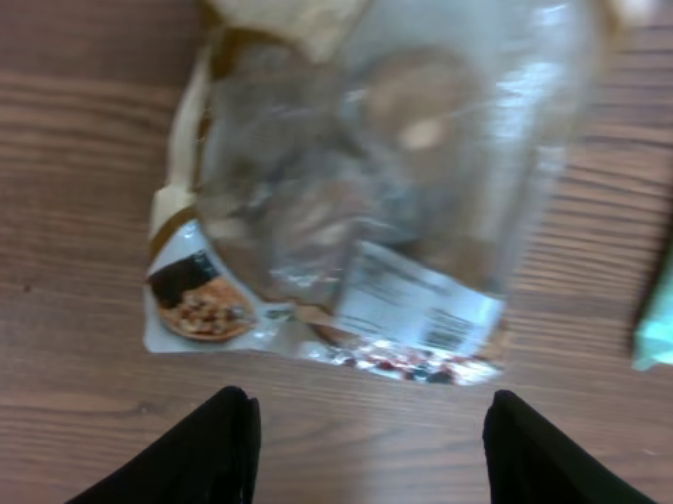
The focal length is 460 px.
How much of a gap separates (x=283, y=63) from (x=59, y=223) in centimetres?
12.5

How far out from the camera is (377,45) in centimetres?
14.0

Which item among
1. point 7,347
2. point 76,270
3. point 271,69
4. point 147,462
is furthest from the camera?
point 7,347

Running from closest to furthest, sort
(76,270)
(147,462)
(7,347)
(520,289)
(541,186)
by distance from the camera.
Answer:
(147,462) → (541,186) → (520,289) → (76,270) → (7,347)

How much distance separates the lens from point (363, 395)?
228 mm

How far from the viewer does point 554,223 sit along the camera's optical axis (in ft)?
0.57

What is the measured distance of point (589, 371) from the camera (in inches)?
8.09

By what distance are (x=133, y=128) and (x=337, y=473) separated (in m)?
0.21

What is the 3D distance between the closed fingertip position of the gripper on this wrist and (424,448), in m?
0.17

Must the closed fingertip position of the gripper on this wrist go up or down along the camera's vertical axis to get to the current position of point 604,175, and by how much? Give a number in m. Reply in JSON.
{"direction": "up", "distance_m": 0.062}

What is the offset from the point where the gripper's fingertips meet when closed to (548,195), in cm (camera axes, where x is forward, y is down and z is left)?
(7.4, -5.6, -7.6)

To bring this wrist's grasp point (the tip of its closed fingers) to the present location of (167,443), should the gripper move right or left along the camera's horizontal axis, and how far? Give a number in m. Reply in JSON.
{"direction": "left", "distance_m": 0.030}

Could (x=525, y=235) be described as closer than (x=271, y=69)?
No

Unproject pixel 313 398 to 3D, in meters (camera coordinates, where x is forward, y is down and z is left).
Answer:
(0.232, 0.075, 0.011)

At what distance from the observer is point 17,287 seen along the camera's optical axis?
21.8cm

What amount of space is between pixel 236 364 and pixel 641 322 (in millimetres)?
188

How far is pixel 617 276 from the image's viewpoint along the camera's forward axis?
0.18 meters

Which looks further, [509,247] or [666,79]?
[509,247]

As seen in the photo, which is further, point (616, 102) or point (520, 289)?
point (520, 289)

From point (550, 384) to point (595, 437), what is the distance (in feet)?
0.15

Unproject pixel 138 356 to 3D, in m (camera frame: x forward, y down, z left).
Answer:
(0.232, 0.052, 0.098)

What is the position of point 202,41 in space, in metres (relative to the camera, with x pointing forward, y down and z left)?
(0.157, -0.072, 0.045)

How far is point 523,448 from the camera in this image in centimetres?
7.2

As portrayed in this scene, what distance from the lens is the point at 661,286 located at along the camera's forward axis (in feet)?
0.59

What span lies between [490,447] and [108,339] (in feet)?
0.65

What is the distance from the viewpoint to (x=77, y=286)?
0.702 ft

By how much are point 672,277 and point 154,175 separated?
206mm
